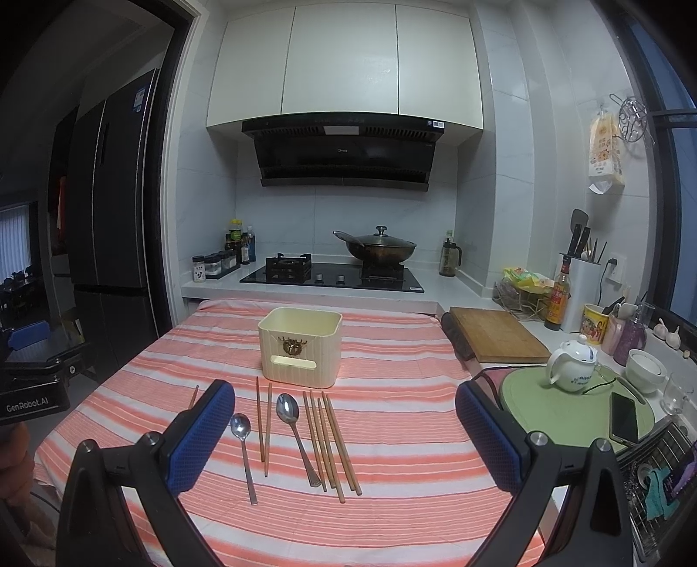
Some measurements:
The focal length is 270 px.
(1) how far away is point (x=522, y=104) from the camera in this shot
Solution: Its depth is about 69.1 centimeters.
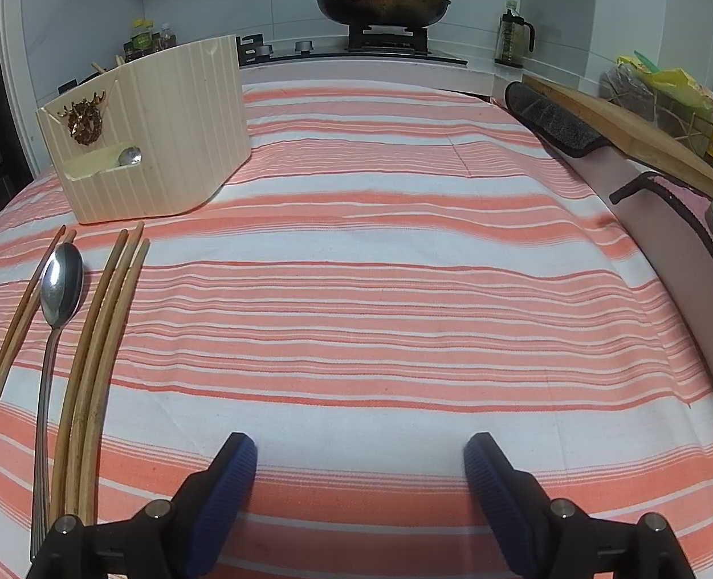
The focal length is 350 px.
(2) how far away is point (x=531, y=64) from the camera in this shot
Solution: Its depth is about 75.5 centimeters.
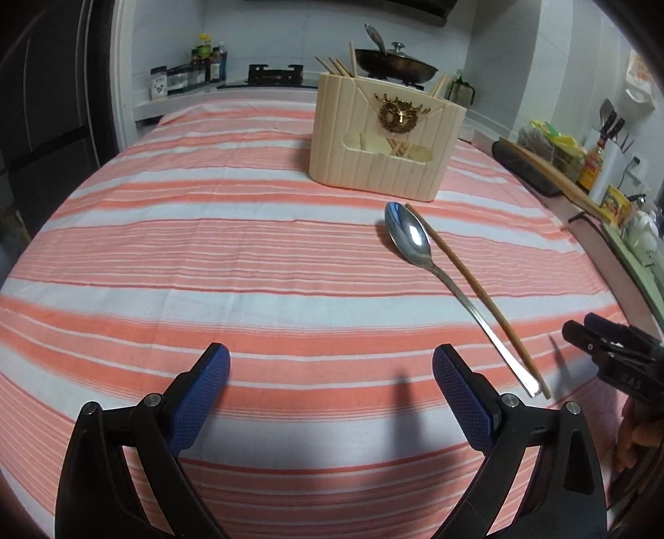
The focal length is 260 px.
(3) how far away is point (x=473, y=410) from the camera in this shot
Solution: Its depth is about 7.0 centimeters.
